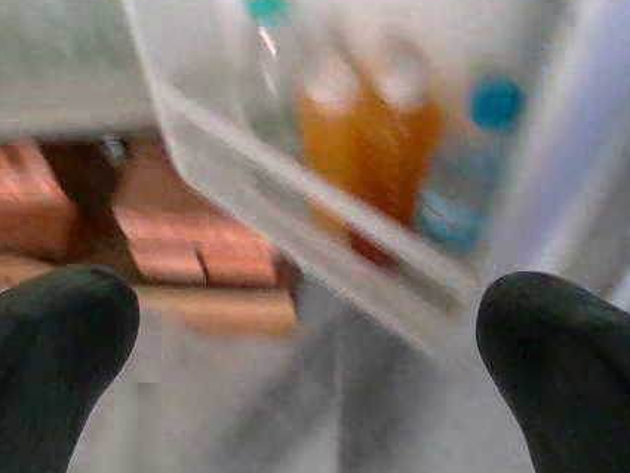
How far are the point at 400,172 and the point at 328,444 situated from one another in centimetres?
42.5

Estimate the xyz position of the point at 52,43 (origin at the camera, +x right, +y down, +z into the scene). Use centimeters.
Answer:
(-33.6, -24.7, 75.0)

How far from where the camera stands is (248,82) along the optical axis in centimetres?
51.2

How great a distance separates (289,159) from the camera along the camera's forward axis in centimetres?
46.7

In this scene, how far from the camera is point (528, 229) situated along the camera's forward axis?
0.360 meters

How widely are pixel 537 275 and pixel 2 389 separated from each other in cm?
7.7

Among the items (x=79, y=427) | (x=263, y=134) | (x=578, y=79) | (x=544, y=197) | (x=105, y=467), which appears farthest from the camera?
(x=105, y=467)

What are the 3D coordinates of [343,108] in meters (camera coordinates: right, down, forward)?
(0.019, -0.091, 0.441)

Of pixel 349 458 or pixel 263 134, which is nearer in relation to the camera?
pixel 263 134

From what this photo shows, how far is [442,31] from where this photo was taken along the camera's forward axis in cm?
38.9

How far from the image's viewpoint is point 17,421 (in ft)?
0.204

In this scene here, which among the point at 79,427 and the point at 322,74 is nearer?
the point at 79,427

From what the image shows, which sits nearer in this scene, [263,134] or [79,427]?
[79,427]

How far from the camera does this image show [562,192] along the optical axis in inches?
13.61

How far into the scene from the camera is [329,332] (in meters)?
0.812

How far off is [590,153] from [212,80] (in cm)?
32.2

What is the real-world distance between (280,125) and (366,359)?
15.96 inches

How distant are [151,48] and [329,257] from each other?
22.7 centimetres

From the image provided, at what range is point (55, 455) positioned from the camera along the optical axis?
7.3cm

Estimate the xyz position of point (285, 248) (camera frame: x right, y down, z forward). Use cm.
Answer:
(-2.8, 1.1, 55.7)

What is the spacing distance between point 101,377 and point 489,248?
333mm

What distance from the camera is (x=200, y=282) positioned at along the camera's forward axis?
2.594ft

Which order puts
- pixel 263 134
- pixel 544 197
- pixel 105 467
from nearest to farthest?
1. pixel 544 197
2. pixel 263 134
3. pixel 105 467
